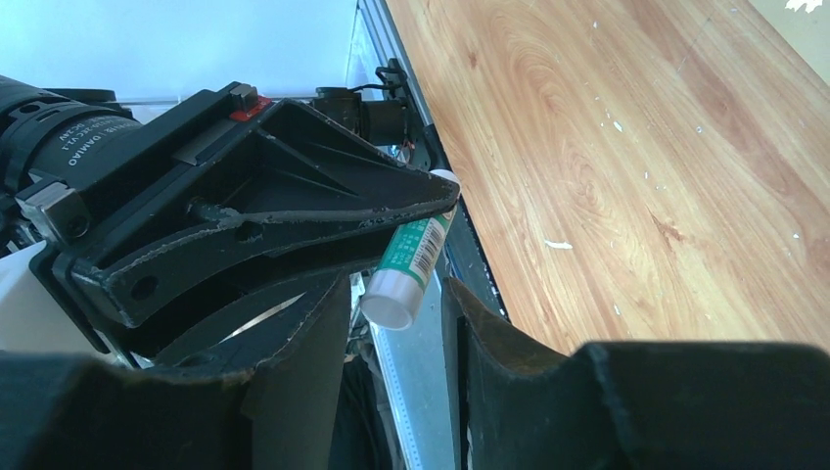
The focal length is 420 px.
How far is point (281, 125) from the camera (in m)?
0.166
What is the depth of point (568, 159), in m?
0.318
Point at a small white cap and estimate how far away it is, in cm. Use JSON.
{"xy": [392, 298], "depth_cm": 13.6}
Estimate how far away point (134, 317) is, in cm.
11.7
